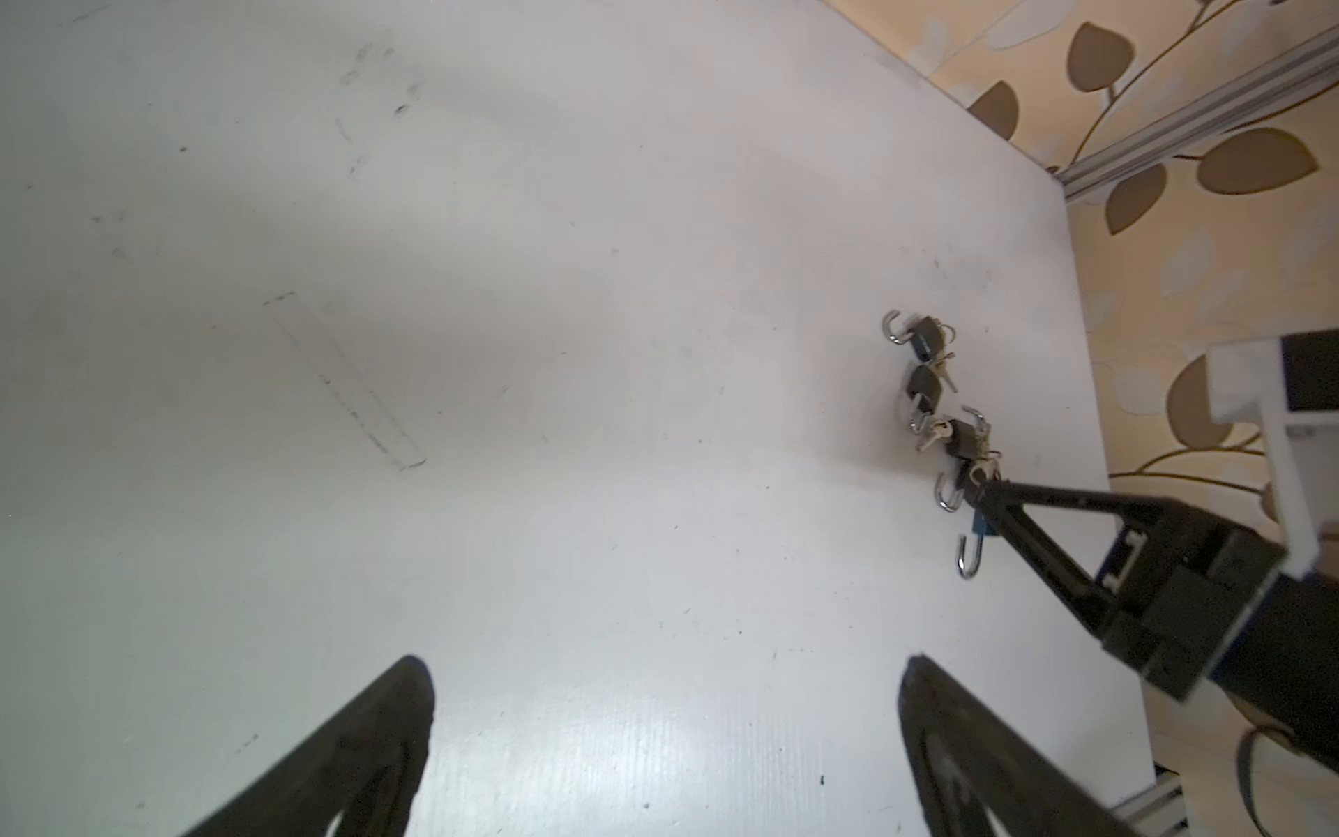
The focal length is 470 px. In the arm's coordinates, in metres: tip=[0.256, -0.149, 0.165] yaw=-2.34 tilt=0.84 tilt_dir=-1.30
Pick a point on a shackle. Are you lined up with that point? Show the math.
Shackle: at (967, 559)
Spot straight below the gripper: (503, 599)
Gap right in the picture ~ 0.390 m
Gap up in the picture ~ 0.009 m
Picture right, in the arm's axes = (cos(yaw), sin(yaw)) = (cos(-2.34), sin(-2.34)) = (-0.696, -0.718)
Picture up, in the arm's axes = (-sin(yaw), cos(yaw)) = (0.718, -0.696)
Move = gap right * picture right + gap up * picture up = 0.390 * (-0.696, -0.718) + 0.009 * (0.718, -0.696) = (-0.265, -0.286) m
New position = tip + move = (0.256, -0.149) + (-0.265, -0.286) = (-0.009, -0.435) m
Length of the move = sqrt((-0.265)**2 + (-0.286)**2) = 0.390 m
Lined up (within 0.02 m)? 0.390 >= 0.02, so no
